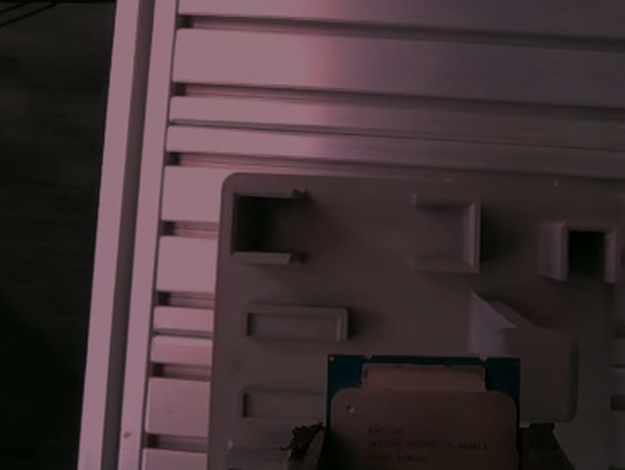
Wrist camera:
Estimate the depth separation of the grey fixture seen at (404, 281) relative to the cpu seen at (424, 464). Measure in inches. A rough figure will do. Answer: around 8 inches
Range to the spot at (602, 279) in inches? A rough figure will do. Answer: around 14 inches
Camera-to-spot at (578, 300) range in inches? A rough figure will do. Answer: around 14 inches
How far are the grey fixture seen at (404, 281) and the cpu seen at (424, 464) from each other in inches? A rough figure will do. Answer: around 9 inches
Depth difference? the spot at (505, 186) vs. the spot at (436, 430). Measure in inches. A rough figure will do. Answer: around 8 inches
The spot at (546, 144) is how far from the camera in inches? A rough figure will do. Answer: around 14 inches
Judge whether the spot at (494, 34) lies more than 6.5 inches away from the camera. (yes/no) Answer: yes
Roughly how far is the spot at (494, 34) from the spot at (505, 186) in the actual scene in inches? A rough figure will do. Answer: around 3 inches
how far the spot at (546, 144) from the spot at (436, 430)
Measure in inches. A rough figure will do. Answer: around 10 inches
